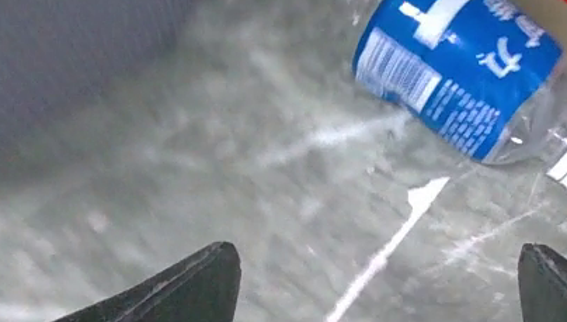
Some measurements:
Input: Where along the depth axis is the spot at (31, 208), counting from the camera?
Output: 272 mm
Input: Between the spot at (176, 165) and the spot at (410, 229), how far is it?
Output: 104 mm
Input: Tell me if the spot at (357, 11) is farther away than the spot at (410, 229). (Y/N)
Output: Y
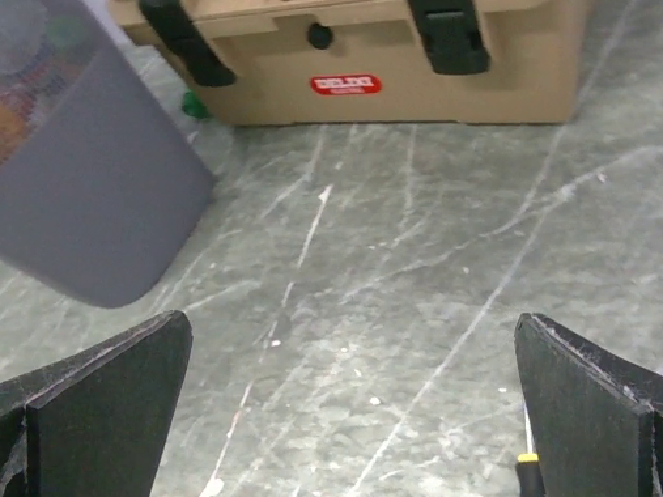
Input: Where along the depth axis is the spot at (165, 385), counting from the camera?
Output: 138 mm
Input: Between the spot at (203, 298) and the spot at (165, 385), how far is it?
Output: 440 mm
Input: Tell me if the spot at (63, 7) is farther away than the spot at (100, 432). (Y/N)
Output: Y
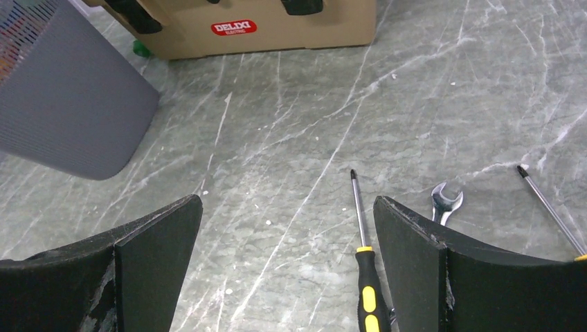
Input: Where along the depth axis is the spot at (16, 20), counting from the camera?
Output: 331 mm
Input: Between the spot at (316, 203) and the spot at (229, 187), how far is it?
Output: 131 mm
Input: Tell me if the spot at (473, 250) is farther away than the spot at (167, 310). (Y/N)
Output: N
